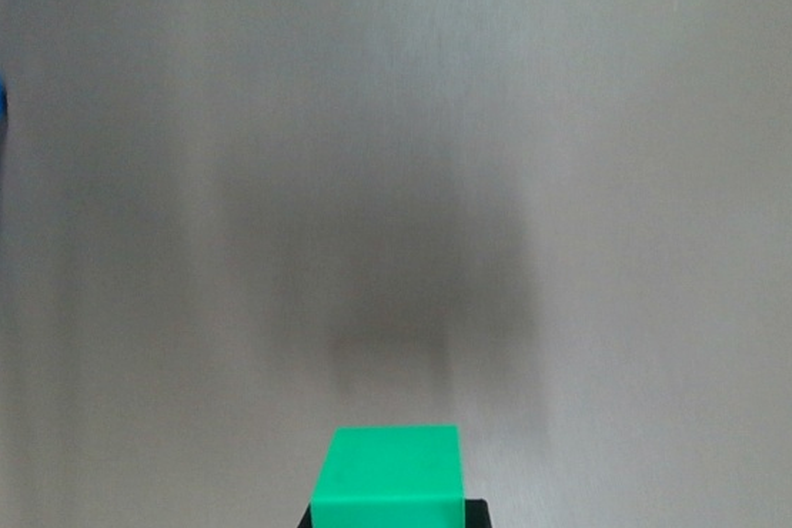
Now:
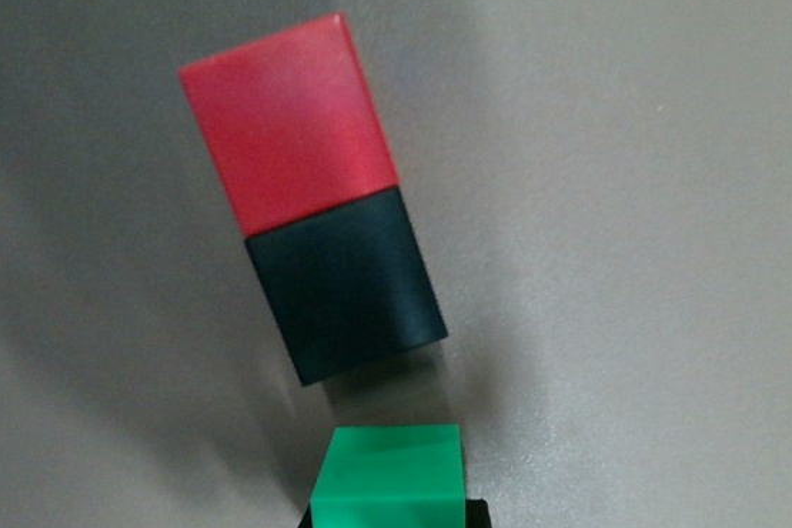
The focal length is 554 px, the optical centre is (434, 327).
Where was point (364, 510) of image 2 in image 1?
moved
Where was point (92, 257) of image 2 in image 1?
out of view
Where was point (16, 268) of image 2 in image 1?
out of view
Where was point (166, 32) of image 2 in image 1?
out of view
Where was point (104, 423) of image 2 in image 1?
out of view
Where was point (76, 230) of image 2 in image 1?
out of view
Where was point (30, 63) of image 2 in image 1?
out of view
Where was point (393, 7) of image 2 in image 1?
out of view
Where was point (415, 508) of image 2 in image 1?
moved
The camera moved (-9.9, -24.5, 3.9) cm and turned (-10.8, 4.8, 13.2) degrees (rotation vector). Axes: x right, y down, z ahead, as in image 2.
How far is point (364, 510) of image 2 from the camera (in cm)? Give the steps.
Same point in image 1: it moved, so can't triangulate
Depth ≈ 12.1 cm
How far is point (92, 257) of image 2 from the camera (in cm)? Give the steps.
Same point in image 1: out of view, so can't triangulate
Depth ≈ 14.9 cm
